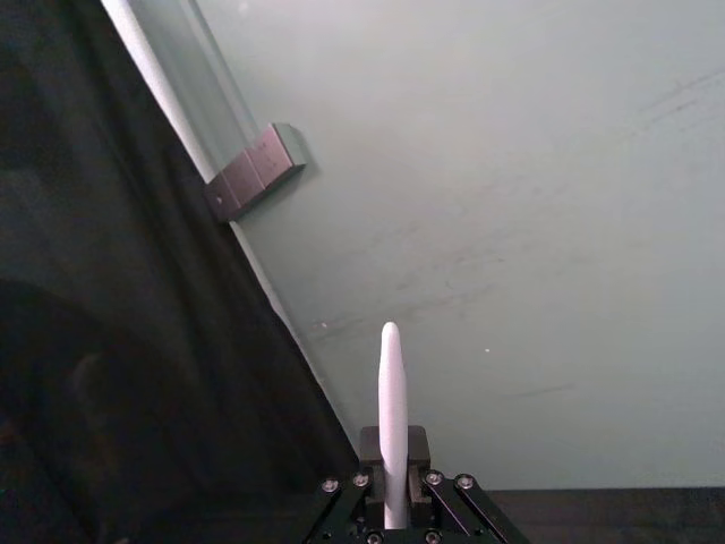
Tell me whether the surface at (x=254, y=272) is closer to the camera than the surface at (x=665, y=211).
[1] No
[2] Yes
1
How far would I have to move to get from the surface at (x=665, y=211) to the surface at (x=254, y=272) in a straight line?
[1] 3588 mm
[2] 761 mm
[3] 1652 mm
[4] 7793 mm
2
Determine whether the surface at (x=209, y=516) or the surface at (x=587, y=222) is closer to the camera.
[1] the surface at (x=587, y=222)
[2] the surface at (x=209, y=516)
1
